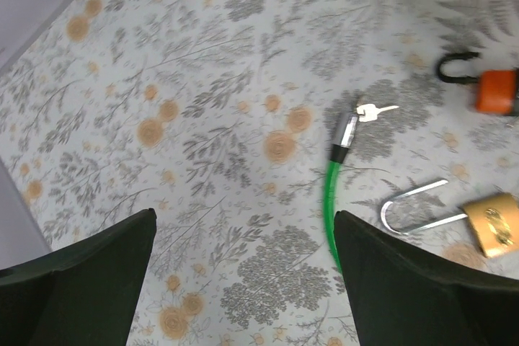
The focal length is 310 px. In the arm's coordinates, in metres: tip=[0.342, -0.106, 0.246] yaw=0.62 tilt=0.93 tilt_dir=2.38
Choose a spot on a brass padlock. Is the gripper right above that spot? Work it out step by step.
Brass padlock: at (495, 214)
Where the gripper would land: (295, 197)
Offset right in the image: about 0.205 m
Offset up in the image: about -0.015 m
Image right, in the arm's axes = (cos(yaw), sin(yaw)) = (cos(0.62), sin(0.62)) = (0.814, 0.581)
Image up, in the arm's axes = (-sin(yaw), cos(yaw)) = (-0.581, 0.814)
Move = offset right * image right + offset up * image up = 0.205 * (0.814, 0.581) + (-0.015) * (-0.581, 0.814) = (0.176, 0.107) m
New position = tip + move = (0.342, -0.106) + (0.176, 0.107) = (0.518, 0.001) m
Length of the move = sqrt(0.176^2 + 0.107^2) = 0.206 m
Lined up (within 0.02 m)? 0.206 >= 0.02, so no
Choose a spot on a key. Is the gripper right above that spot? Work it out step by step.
Key: at (367, 111)
Where the gripper would land: (295, 197)
Offset right in the image: about 0.084 m
Offset up in the image: about 0.100 m
Image right, in the arm's axes = (cos(yaw), sin(yaw)) = (cos(0.62), sin(0.62)) = (0.814, 0.581)
Image up, in the arm's axes = (-sin(yaw), cos(yaw)) = (-0.581, 0.814)
Move = offset right * image right + offset up * image up = 0.084 * (0.814, 0.581) + 0.100 * (-0.581, 0.814) = (0.010, 0.130) m
New position = tip + move = (0.342, -0.106) + (0.010, 0.130) = (0.352, 0.024) m
Length of the move = sqrt(0.010^2 + 0.130^2) = 0.130 m
Lined up (within 0.02 m)? 0.130 >= 0.02, so no
